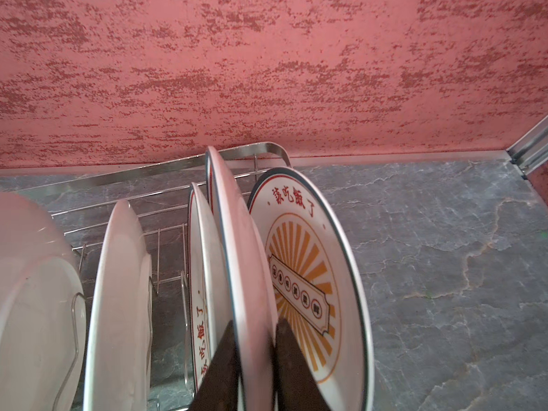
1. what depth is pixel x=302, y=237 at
16.7 cm
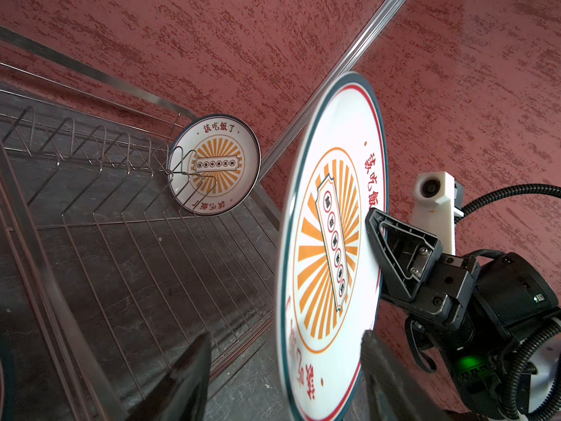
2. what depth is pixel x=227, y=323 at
34.0 cm
